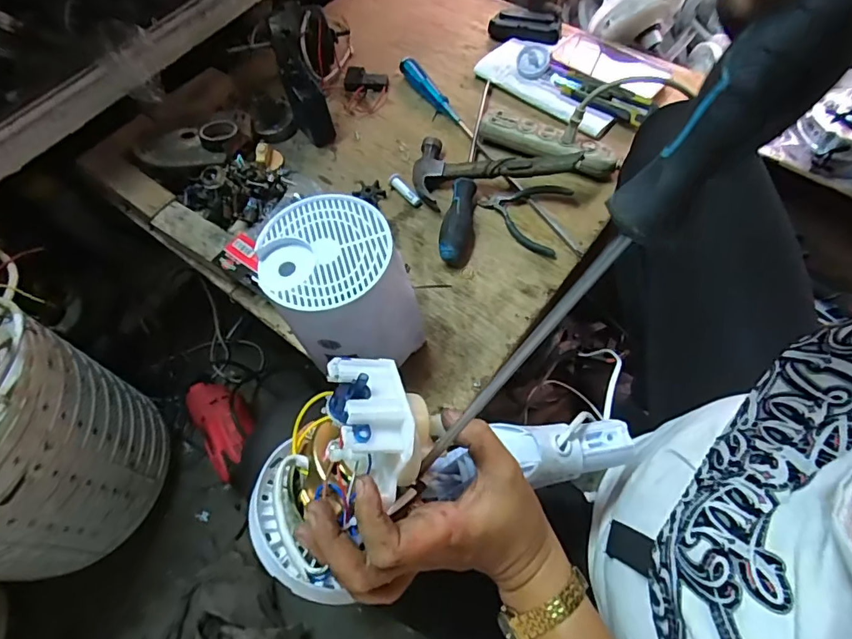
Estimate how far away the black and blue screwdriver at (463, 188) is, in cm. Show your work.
Opposite edges: (485, 85), (467, 264)
Actual span across the view: about 22.8 cm
Span in the image = sqrt((485 - 467)^2 + (264 - 85)^2) = 180 px
Focal length: about 490 px
Depth = focal length * actual span / span in the image = 490 * 22.8 / 180 = 62.1 cm
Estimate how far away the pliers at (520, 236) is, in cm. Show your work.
Opposite edges: (488, 197), (571, 197)
Actual span across the view: about 9.9 cm
Span in the image = 571 - 488 = 83 px
Depth = focal length * actual span / span in the image = 490 * 9.9 / 83 = 58.4 cm
